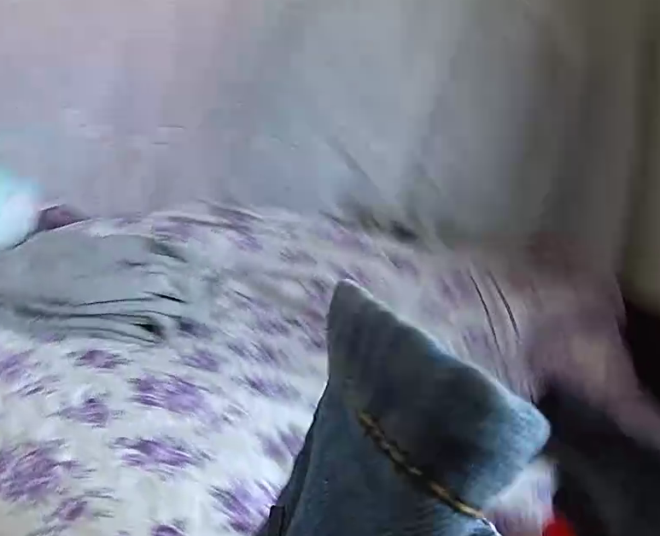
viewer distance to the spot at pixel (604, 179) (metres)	0.887
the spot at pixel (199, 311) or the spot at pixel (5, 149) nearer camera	spot at pixel (199, 311)
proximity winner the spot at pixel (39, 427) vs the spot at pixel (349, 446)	spot at pixel (349, 446)
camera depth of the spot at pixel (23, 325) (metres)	0.431
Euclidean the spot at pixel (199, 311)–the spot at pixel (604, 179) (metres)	0.761
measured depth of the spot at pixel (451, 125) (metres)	0.814
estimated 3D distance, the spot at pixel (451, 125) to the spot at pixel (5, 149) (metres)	0.733
